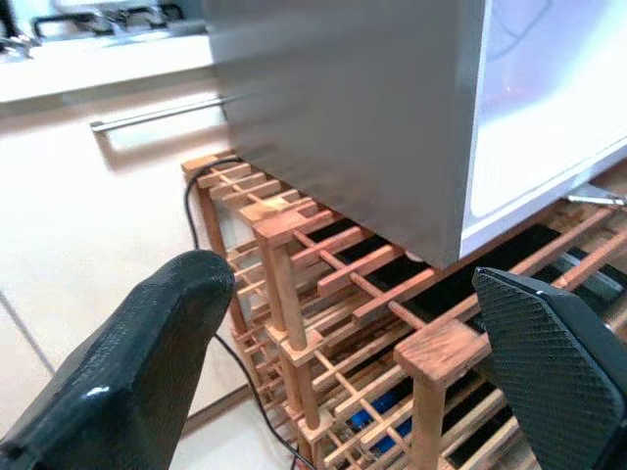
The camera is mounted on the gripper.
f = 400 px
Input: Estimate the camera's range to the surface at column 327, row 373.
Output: Estimated at 50.8 centimetres.
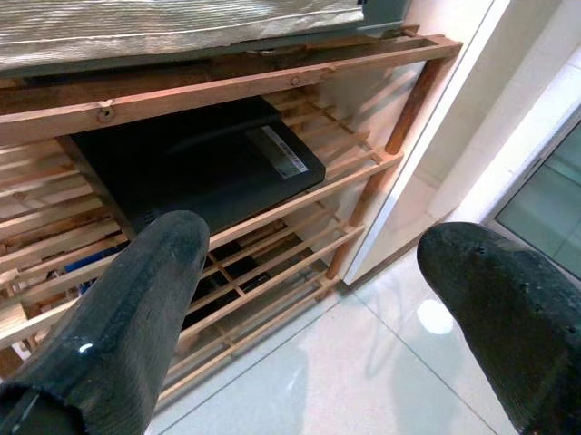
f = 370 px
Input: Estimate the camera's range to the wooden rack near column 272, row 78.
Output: Estimated at 30.2 centimetres.
